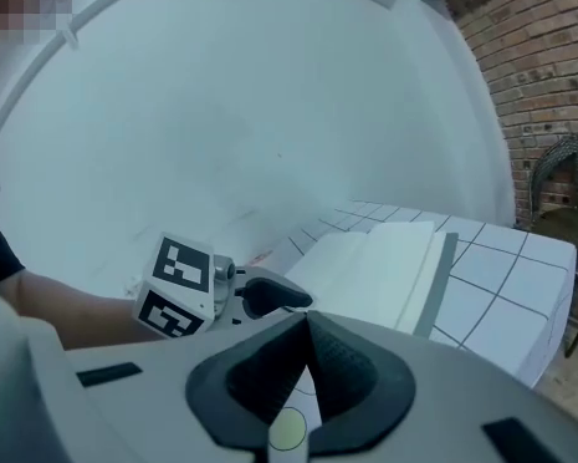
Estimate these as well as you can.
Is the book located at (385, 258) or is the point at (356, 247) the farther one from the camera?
The point at (356, 247).
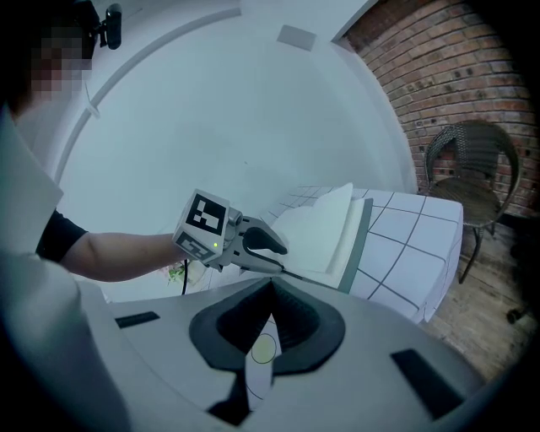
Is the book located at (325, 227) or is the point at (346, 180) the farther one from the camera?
The point at (346, 180).
